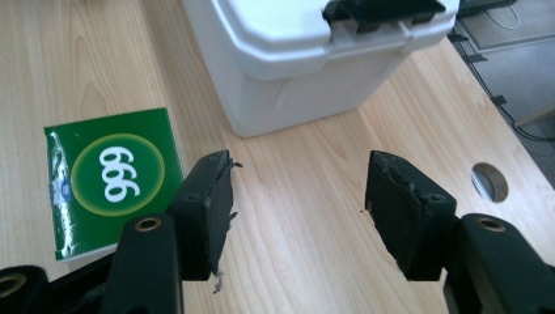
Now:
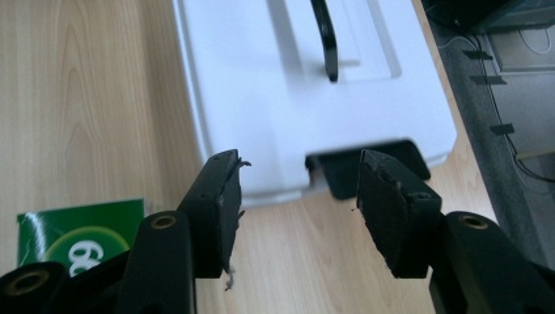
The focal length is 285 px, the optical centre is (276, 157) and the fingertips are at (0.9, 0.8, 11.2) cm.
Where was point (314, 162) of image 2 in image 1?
[331, 14]
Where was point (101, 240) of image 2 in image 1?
[130, 145]
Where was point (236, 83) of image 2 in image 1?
out of view
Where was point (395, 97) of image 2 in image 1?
out of view
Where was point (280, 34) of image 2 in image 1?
out of view
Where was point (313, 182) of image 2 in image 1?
[332, 37]
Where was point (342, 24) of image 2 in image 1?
out of view
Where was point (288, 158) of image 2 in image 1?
[305, 10]
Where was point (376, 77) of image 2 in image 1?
out of view
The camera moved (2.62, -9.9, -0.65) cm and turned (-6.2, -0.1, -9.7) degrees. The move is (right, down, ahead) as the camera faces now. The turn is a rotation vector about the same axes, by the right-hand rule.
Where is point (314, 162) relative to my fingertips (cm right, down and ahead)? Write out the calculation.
Same point in image 1: (331, 14)
Lens distortion: small
With the camera's turn undone = (331, 14) rotated by (6.2, 0.1, 9.7) degrees = (362, -14)
Shift in y = -14 - 162 = -176 px
Pixels from centre = -14 - 157 = -171 px
Depth = (focal length × move down - pixels from centre × move ahead) / shift = (285 × (-9.9) - (-171) × (-0.65)) / (-176) = (-2821.5 - 111.15) / (-176) = -2932.65 / (-176) = 16.7 cm
Right of the camera = (x - centre x) × depth / focal length = (314 - 276) × 16.7 / 285 = 2.2 cm
Down from the camera = (y - centre y) × depth / focal length = (162 - 157) × 16.7 / 285 = 0.3 cm
From the fingertips = (right, down, depth) - fingertips = (2.2, 0.3, 16.7) - (0.9, 0.8, 11.2) = (1.3, -0.5, 5.5) cm
Between the fingers? no
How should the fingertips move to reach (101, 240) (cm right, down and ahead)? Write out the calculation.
Same point in image 1: (130, 145)
Lens distortion: small
With the camera's turn undone = (130, 145) rotated by (6.2, 0.1, 9.7) degrees = (135, 89)
Shift in y = 89 - 240 = -151 px
Pixels from centre = 89 - 157 = -68 px
Depth = (focal length × move down - pixels from centre × move ahead) / shift = (285 × (-9.9) - (-68) × (-0.65)) / (-151) = (-2821.5 - 44.2) / (-151) = -2865.7 / (-151) = 19.0 cm
Right of the camera = (x - centre x) × depth / focal length = (101 - 276) × 19.0 / 285 = -11.7 cm
Down from the camera = (y - centre y) × depth / focal length = (240 - 157) × 19.0 / 285 = 5.5 cm
From the fingertips = (right, down, depth) - fingertips = (-11.7, 5.5, 19.0) - (0.9, 0.8, 11.2) = (-12.6, 4.7, 7.8) cm
Between the fingers? no
